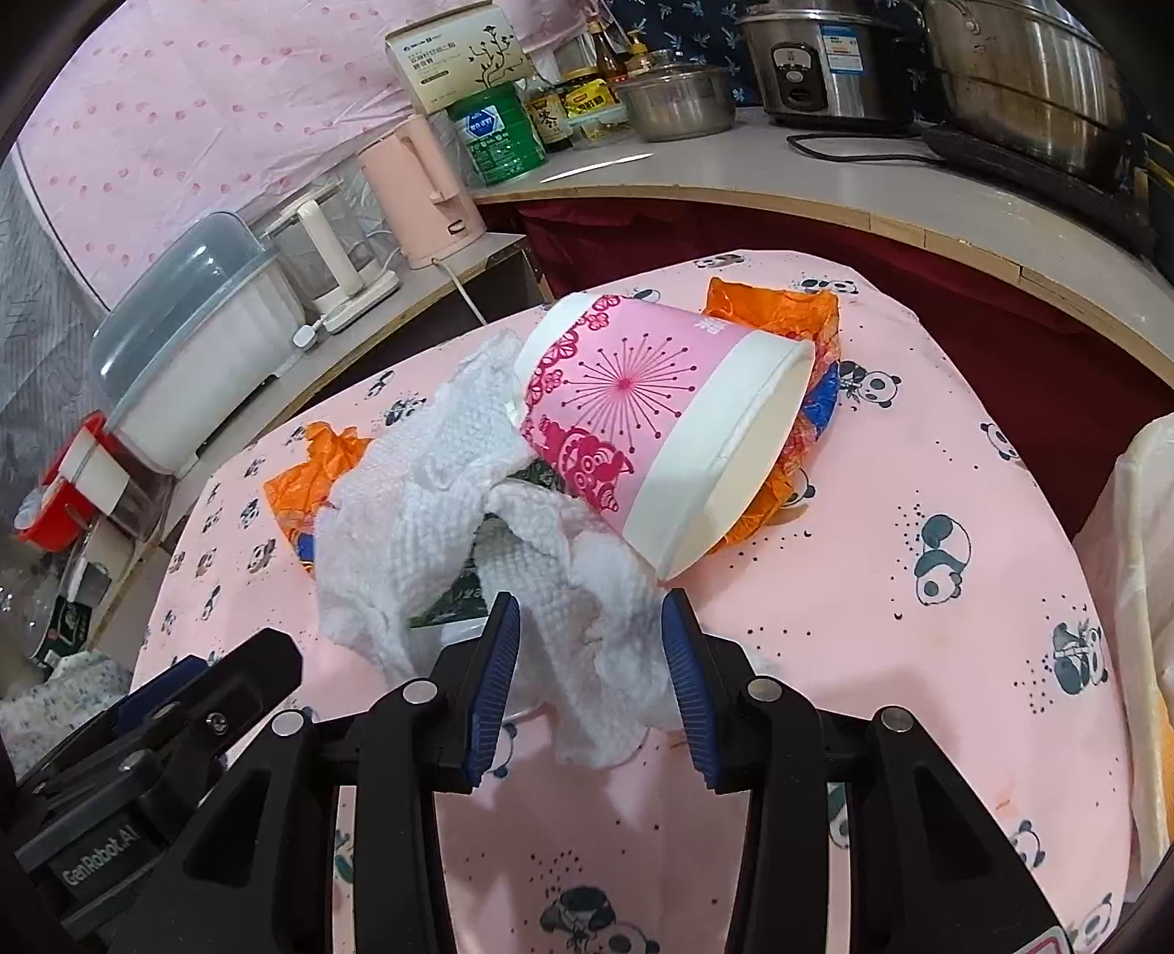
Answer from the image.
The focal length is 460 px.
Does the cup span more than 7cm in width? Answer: yes
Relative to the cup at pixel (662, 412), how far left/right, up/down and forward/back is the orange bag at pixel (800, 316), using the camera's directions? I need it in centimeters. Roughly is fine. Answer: 7cm right, 6cm up, 6cm forward
